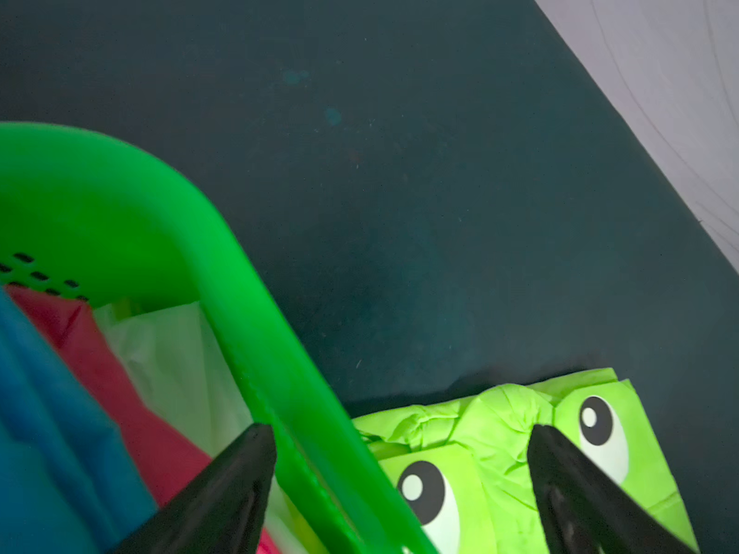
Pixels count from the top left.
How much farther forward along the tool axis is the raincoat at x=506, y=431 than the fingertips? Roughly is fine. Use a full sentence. Along where the gripper points, the separation between its tips and the raincoat at x=506, y=431 is 7 centimetres.
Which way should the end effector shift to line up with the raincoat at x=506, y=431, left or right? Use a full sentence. Relative to my fingers, the raincoat at x=506, y=431 is on my right.
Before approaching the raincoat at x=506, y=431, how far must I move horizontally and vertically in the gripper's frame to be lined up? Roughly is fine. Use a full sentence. In the gripper frame, pointing the fingers straight at the raincoat at x=506, y=431 calls for a shift of 6 centimetres right and 8 centimetres down.
